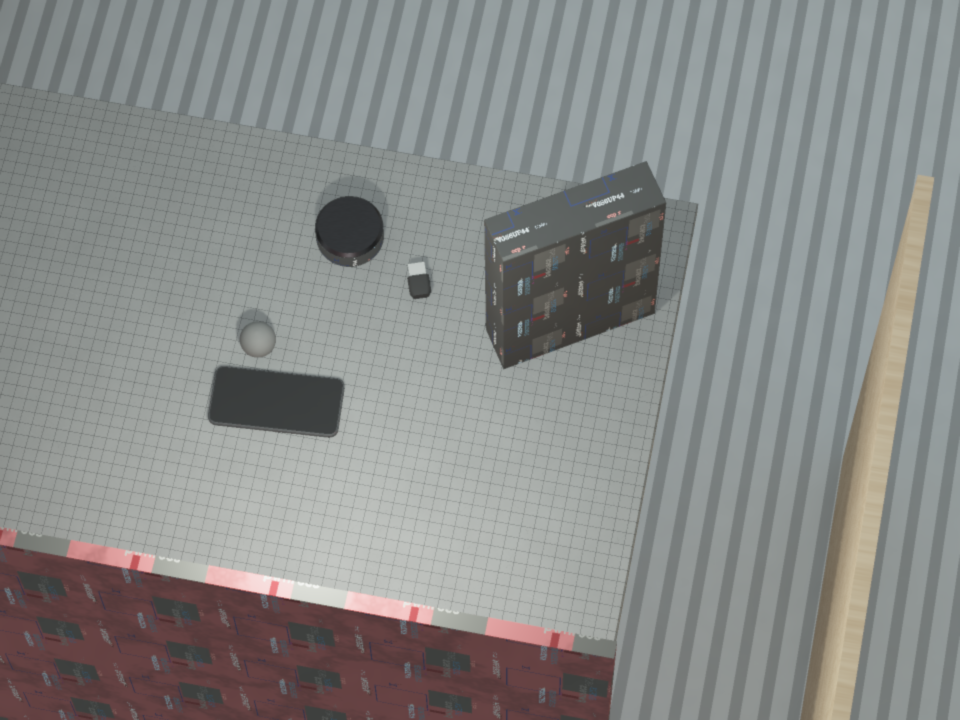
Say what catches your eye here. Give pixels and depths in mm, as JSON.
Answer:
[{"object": "ball", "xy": [257, 339], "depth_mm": 3785}, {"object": "phone", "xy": [276, 401], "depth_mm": 3790}]

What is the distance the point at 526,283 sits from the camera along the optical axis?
3.610m

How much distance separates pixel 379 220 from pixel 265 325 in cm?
19.9

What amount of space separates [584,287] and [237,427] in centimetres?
46.1

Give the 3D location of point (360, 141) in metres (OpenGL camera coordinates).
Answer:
(-0.184, 0.336, -4.789)

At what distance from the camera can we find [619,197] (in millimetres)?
3563

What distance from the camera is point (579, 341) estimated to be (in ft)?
12.553

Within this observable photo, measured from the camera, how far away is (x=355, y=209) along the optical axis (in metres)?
3.863

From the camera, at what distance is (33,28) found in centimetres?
487.4

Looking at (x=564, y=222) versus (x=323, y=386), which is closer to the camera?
(x=564, y=222)

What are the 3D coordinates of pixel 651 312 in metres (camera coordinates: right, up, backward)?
(0.211, 0.058, -3.833)

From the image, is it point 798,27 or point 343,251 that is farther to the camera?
point 798,27

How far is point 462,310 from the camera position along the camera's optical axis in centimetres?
384.6

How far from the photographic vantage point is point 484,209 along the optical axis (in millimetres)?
3901

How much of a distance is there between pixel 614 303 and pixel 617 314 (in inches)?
1.44

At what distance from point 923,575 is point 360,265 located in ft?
3.593

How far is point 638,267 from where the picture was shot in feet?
12.121
